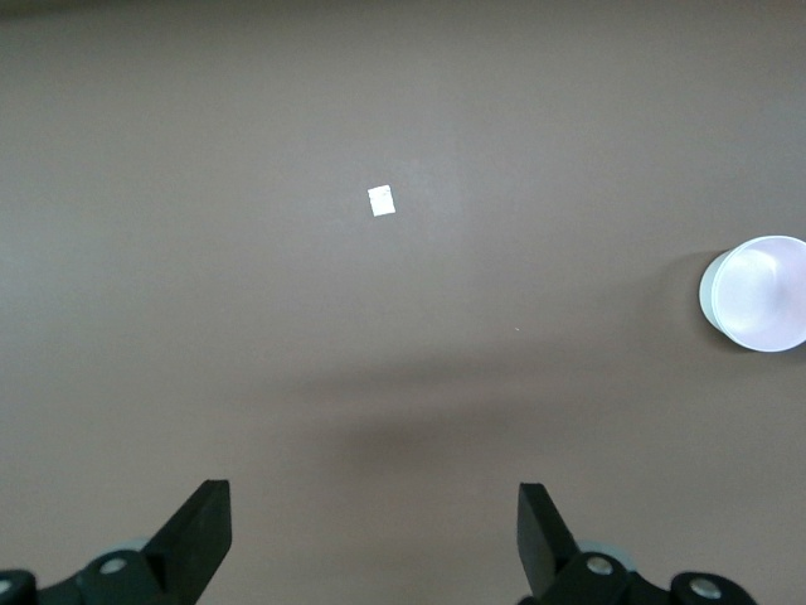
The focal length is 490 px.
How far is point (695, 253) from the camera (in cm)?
53.9
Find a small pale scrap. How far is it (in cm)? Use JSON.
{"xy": [382, 201], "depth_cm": 54.1}
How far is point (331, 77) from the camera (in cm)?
53.0
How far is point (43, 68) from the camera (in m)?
0.536
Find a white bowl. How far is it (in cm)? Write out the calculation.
Location: (753, 284)
Edges: (752, 240), (752, 348)
Apparent span = 348 − 240 = 108 px
Actual span ≈ 11.6 cm
Depth = focal length × actual span ÷ apparent span = 490 × 11.6 ÷ 108 = 52.6 cm
